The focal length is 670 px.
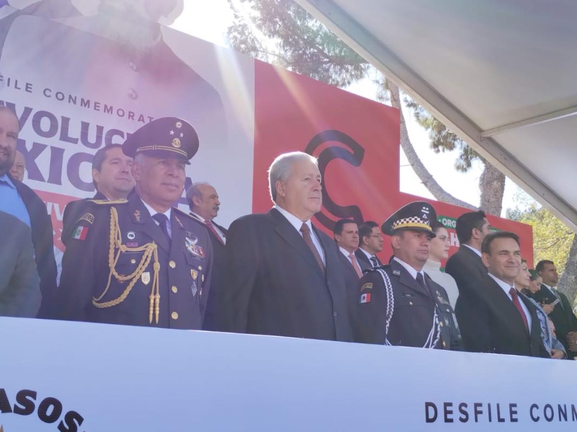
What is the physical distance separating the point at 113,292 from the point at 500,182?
12.9 meters

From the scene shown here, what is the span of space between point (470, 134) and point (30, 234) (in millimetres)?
2941

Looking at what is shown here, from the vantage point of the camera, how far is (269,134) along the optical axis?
419cm

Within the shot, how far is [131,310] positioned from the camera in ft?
7.48

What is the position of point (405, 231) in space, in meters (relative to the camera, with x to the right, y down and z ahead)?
(0.51, 0.07, 2.95)

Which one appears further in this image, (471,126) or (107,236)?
(471,126)

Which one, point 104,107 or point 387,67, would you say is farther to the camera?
point 387,67

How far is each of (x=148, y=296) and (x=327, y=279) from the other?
65 centimetres

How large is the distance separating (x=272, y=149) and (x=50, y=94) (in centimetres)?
146

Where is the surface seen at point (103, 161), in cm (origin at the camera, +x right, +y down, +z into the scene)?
(-91, -27, 329)

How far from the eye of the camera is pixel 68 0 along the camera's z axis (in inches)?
132

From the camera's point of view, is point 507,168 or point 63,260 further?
point 507,168

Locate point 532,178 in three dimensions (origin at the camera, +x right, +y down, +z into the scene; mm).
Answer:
(1810, -278, 4996)

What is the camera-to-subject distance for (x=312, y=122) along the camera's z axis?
4.50 meters

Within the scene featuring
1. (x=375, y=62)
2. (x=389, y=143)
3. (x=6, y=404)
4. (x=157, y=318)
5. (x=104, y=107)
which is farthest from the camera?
(x=389, y=143)

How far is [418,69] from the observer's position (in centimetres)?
424

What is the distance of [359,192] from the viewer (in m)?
4.75

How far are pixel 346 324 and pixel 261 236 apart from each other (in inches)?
17.7

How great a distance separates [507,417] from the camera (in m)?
1.85

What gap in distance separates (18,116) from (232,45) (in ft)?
39.0

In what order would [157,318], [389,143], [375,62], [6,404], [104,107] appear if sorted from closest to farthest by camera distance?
[6,404] < [157,318] < [104,107] < [375,62] < [389,143]

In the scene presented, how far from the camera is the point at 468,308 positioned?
322cm

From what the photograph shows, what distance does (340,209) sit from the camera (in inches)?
180
